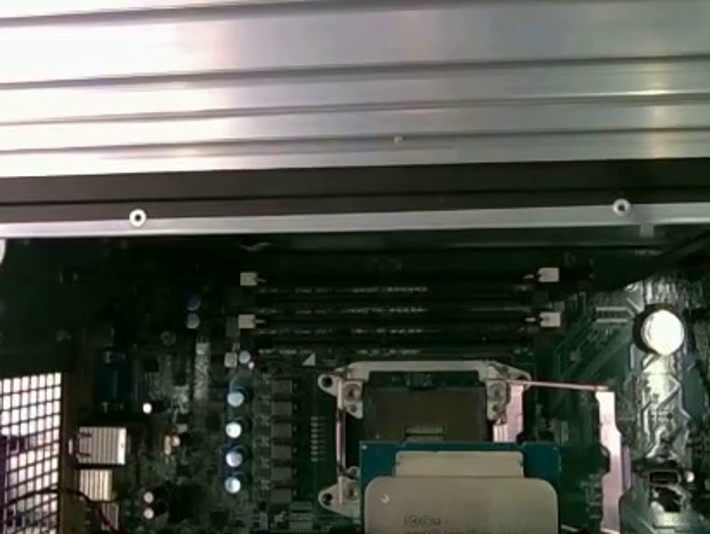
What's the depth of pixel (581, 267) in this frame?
32.8 cm.
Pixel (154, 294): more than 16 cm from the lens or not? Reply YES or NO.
YES.
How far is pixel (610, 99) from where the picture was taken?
35.6 cm.
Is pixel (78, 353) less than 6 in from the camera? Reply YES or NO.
NO.
